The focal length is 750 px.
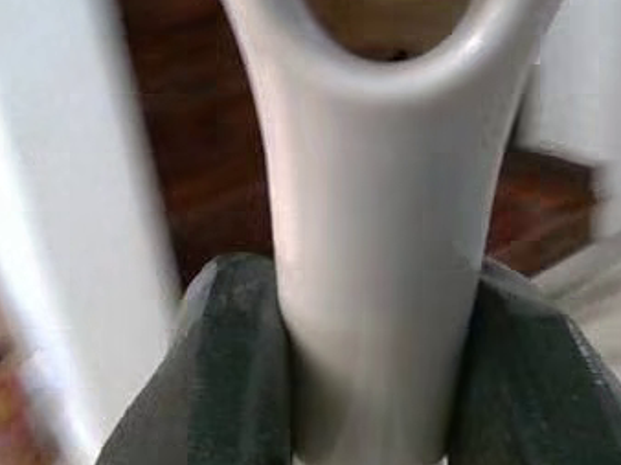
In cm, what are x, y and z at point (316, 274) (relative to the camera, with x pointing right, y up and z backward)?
(0.1, -0.4, -7.0)

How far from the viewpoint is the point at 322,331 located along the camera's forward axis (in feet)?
0.243

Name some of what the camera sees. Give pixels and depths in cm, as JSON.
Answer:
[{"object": "white broom handle", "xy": [375, 260], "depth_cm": 6.7}]

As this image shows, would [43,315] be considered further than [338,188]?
Yes

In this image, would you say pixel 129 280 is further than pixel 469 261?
Yes

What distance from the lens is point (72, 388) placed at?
34.69 inches

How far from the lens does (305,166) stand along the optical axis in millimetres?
65

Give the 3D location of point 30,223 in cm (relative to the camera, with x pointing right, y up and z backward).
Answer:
(-29.8, 0.9, -79.7)

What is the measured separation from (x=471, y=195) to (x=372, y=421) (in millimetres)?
29

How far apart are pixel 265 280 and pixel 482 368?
0.025 meters

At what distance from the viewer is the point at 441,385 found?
79 millimetres

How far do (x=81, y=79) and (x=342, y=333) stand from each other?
2.522ft

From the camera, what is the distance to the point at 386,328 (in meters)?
0.072

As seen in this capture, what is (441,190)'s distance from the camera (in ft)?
0.210

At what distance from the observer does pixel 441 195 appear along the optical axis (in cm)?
6.4

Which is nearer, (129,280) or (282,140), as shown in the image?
(282,140)

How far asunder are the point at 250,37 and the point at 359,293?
25 mm

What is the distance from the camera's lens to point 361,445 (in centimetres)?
8.3
